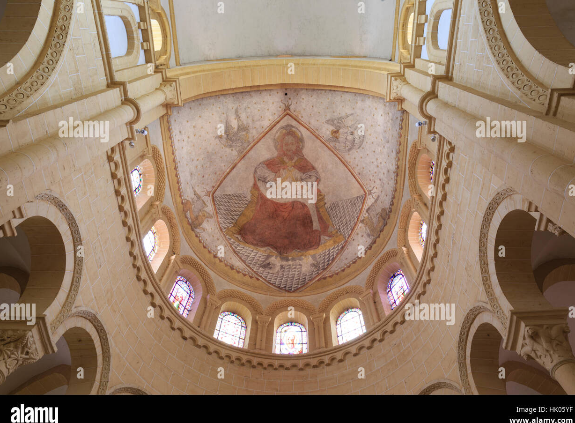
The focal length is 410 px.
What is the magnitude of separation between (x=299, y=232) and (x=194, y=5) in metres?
9.12

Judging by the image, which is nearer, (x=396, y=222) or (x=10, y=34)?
(x=10, y=34)

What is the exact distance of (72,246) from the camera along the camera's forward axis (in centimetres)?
806

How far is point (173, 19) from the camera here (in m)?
13.4

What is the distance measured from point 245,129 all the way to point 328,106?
10.9 feet

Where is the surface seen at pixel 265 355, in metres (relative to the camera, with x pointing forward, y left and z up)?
(13.16, 0.70, -4.58)

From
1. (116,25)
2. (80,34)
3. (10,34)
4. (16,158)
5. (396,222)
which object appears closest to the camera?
(16,158)

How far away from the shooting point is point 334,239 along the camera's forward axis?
1679 centimetres

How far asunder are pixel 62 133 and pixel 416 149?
10183 millimetres

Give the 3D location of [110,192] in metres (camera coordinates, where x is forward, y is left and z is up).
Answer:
(9.36, 3.98, 0.42)

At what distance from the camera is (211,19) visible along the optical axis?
560 inches

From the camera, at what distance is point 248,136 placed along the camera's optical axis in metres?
16.2

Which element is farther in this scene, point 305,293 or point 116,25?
point 305,293

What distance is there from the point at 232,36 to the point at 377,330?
11079mm

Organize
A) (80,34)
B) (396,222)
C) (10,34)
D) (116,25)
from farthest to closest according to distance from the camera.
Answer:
1. (396,222)
2. (116,25)
3. (80,34)
4. (10,34)

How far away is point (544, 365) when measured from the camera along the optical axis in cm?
628

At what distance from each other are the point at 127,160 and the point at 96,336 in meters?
4.02

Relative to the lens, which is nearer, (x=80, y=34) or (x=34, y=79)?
(x=34, y=79)

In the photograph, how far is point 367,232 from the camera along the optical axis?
1601 centimetres

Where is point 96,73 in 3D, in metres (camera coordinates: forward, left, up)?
(8.47, 3.88, 2.80)

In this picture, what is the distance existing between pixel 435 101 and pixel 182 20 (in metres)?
9.09

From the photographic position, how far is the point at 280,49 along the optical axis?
50.5 feet

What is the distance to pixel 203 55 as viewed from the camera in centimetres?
1467
